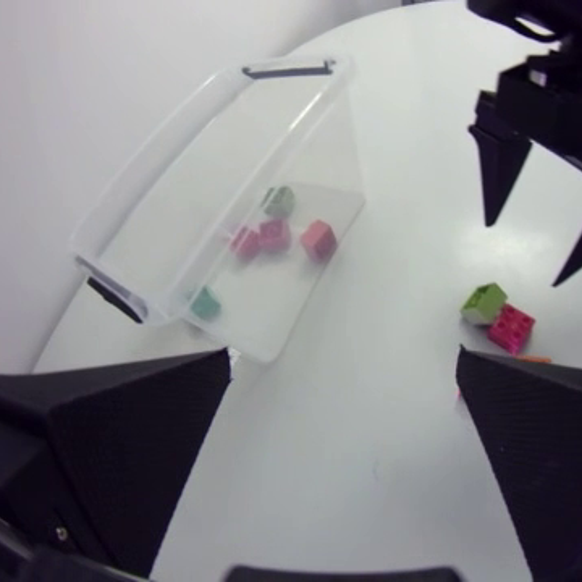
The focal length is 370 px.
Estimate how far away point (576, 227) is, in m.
0.338
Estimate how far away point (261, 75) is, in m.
0.371
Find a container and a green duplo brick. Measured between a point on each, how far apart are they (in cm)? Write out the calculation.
Container: at (254, 138), depth ≈ 43.8 cm
Green duplo brick: at (480, 309), depth ≈ 29.0 cm
Offset in the image plane ≈ 30.1 cm
Depth offset = 43.8 − 29.0 = 14.8 cm
Straight-line distance = √(offset in the image plane² + depth offset²) = √(30.1² + 14.8²) = 33.5 cm
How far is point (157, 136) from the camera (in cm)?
33.2
